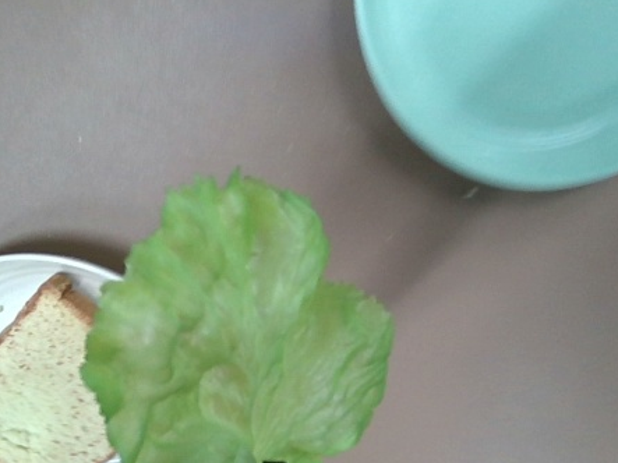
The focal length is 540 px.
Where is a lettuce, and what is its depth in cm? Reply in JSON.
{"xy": [230, 361], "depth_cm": 14.1}
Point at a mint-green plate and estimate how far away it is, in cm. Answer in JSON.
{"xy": [541, 76], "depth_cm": 27.1}
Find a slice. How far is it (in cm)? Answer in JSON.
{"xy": [24, 407], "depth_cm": 34.8}
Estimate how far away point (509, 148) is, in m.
0.279
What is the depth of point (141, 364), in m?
0.133
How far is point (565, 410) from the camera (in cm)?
37.5
